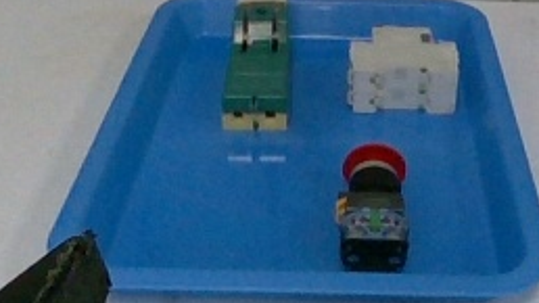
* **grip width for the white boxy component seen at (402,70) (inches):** 3
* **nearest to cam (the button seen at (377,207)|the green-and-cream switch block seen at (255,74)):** button
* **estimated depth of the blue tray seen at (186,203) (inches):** 20
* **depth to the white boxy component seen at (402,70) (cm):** 58
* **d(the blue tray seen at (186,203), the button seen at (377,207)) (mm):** 123
